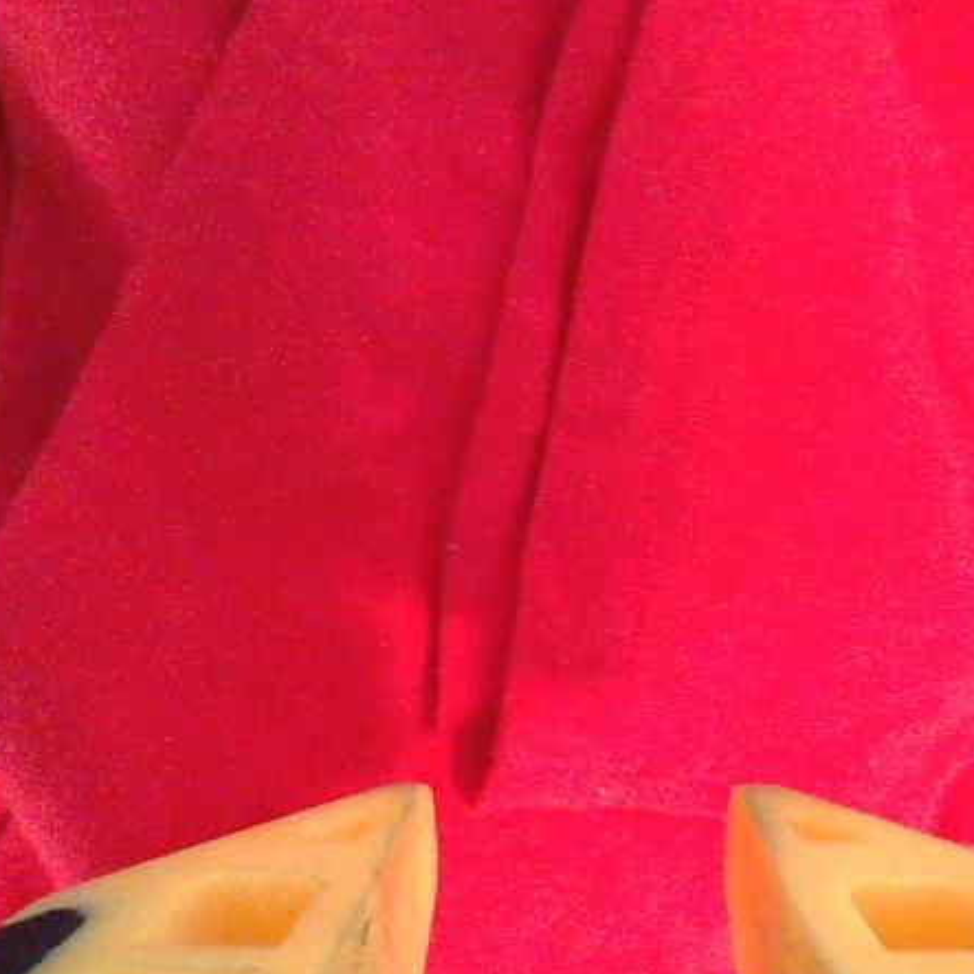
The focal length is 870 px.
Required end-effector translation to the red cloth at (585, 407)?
Right: 0 mm, up: 29 mm and forward: 35 mm.
